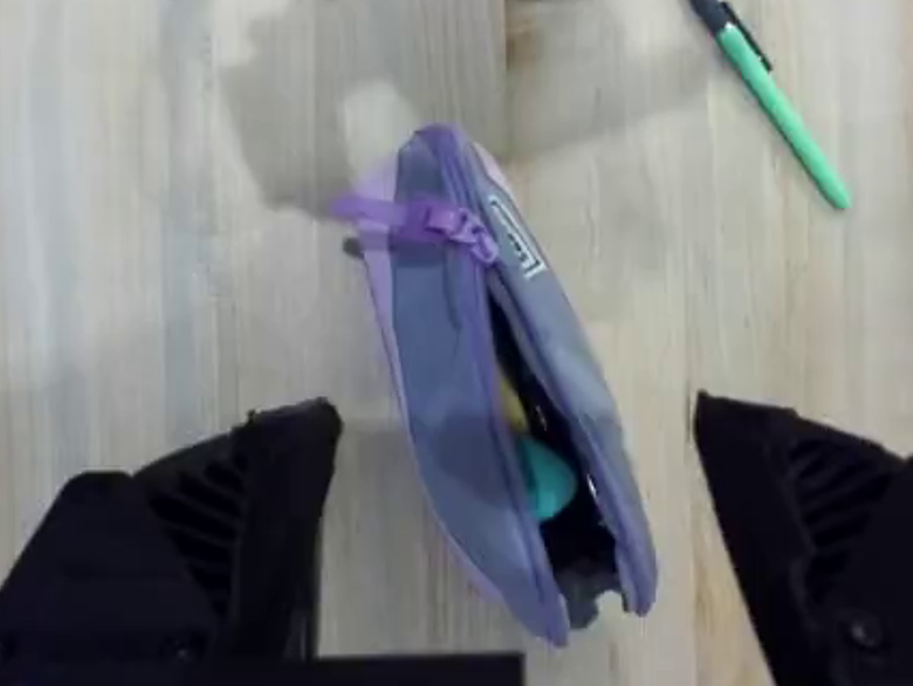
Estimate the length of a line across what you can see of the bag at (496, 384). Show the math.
Actual size ≈ 22.4 cm
Opposite edges: (407, 141), (585, 624)
Apparent size = √((585 − 407)² + (624 − 141)²) = 515 px
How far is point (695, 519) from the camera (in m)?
0.402
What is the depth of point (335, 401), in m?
0.367
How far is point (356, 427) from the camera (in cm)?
36.9
